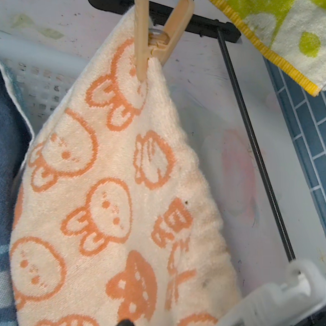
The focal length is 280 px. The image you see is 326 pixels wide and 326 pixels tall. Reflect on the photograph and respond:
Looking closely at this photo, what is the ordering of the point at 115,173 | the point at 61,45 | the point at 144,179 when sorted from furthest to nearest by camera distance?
1. the point at 61,45
2. the point at 115,173
3. the point at 144,179

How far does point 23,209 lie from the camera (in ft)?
0.850

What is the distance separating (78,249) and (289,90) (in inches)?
23.68

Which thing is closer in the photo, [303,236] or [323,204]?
[303,236]

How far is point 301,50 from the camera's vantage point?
349mm

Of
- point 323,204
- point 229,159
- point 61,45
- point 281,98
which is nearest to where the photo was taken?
point 61,45

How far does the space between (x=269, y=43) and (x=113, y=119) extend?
0.823 feet

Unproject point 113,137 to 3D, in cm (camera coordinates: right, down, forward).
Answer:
(-3.7, -1.9, 24.2)

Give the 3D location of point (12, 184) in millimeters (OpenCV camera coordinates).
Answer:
(-126, 18, 281)

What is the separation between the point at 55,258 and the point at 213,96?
39.8 cm

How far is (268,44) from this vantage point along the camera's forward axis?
14.36 inches

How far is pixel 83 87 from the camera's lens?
245 mm

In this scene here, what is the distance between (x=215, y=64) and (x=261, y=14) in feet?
0.771

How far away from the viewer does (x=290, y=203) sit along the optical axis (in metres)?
0.531

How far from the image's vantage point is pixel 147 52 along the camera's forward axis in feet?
0.728

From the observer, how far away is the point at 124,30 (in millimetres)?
236

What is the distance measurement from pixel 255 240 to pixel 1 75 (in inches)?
15.55

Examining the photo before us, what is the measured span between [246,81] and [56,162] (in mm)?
486

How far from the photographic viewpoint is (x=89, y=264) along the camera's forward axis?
0.243 m

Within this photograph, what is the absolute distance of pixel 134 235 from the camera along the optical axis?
0.223 metres

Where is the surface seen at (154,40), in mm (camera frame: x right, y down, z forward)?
(-4, -88, 225)

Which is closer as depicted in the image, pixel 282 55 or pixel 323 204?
pixel 282 55

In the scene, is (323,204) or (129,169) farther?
(323,204)
